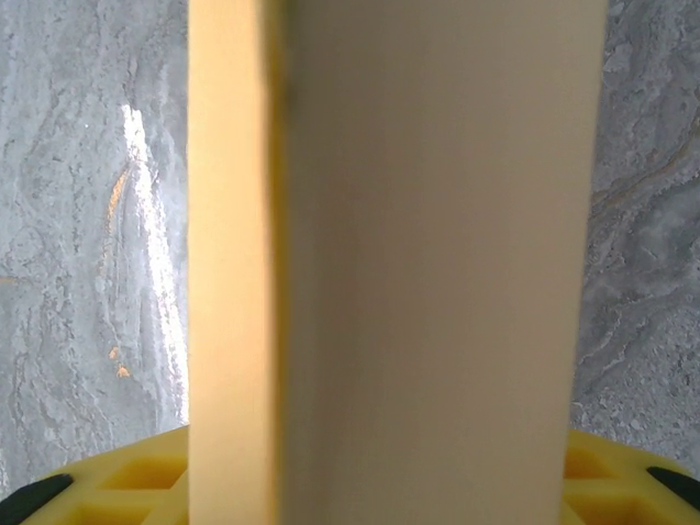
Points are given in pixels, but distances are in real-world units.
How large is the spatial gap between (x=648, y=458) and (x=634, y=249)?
0.10 metres

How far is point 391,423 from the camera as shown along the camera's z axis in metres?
0.05

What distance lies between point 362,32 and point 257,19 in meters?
0.01

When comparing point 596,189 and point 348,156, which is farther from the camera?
point 596,189

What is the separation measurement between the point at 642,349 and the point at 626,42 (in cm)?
10.3

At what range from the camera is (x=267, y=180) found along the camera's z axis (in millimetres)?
47

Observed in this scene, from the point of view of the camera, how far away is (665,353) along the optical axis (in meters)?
0.14

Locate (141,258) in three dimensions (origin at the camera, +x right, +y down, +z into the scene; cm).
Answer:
(-7.5, -0.1, 15.4)

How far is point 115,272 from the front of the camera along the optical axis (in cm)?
15.4

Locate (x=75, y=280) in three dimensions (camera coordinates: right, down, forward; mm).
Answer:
(-100, 7, 156)

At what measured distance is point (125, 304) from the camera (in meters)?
0.15

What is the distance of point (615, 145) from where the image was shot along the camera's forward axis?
141 millimetres

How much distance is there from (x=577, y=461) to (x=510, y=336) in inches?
1.37

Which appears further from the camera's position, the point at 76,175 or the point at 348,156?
the point at 76,175

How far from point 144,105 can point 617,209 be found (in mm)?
166

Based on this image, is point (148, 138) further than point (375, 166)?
Yes

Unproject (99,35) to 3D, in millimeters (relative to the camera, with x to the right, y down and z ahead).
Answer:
(-87, -79, 149)

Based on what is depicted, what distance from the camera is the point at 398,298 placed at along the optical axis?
0.05m

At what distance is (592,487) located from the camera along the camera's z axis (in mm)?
58

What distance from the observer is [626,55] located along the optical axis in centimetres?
13.9

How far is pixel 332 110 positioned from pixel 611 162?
0.13 meters
